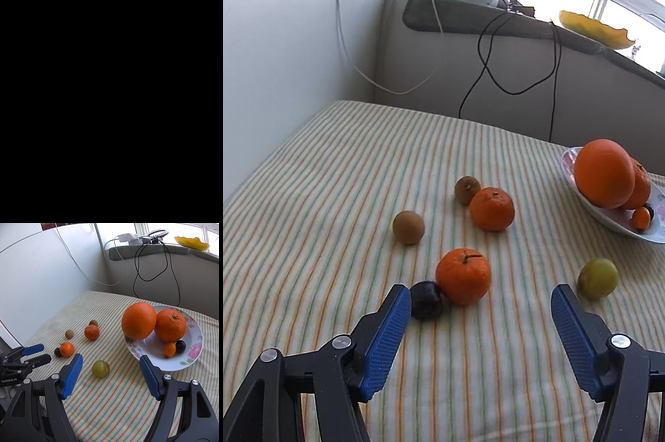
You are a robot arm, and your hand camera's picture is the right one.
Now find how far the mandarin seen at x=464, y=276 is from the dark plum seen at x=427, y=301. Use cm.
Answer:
2.7
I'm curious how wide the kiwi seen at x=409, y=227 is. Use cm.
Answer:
2.5
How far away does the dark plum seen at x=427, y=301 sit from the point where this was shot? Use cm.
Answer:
15.5
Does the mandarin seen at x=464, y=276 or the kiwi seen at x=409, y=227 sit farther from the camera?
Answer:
kiwi
